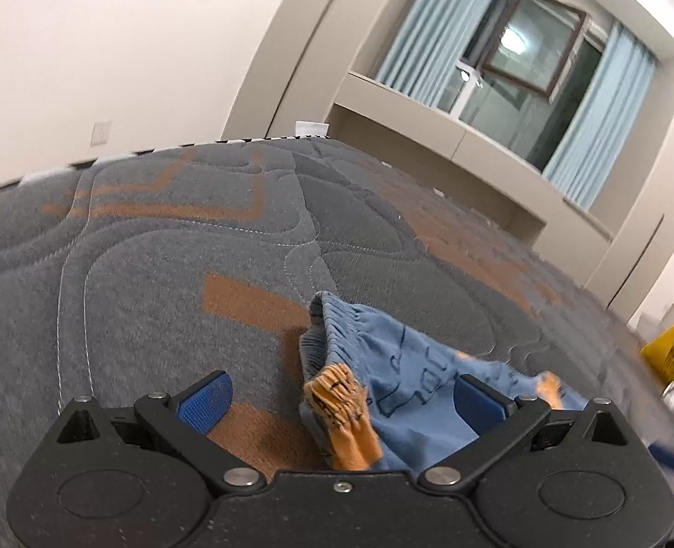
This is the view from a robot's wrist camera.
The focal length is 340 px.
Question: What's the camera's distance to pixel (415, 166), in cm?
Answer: Pixel (415, 166) sits about 201.3 cm away.

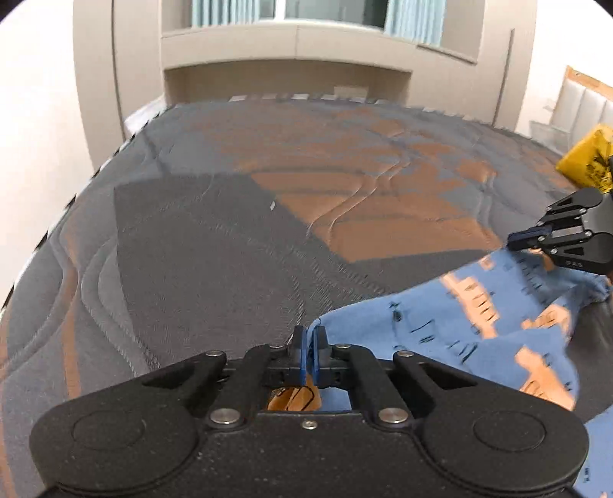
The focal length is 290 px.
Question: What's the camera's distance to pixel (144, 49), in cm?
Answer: Pixel (144, 49) sits about 94.8 cm away.

